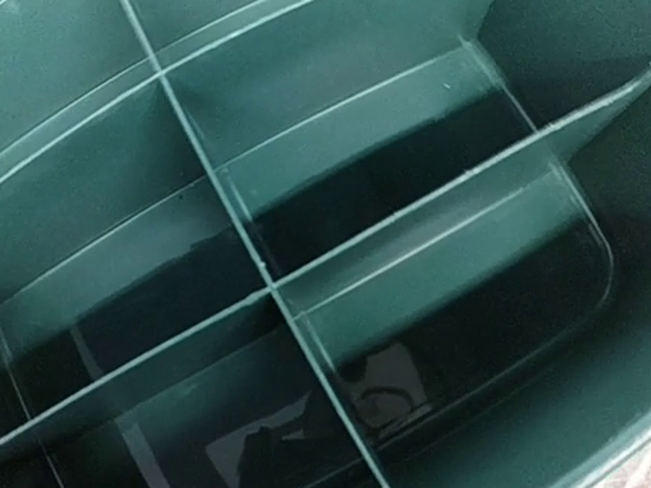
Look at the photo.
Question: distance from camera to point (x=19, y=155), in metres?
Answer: ~0.181 m

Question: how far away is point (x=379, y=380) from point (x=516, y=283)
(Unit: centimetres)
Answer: ~5.6 cm

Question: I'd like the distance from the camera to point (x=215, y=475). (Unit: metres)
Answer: ~0.157 m

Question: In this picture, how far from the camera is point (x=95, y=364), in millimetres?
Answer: ~166 mm

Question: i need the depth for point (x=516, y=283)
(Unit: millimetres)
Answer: ~167 mm

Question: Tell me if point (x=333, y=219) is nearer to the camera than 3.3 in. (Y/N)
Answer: N

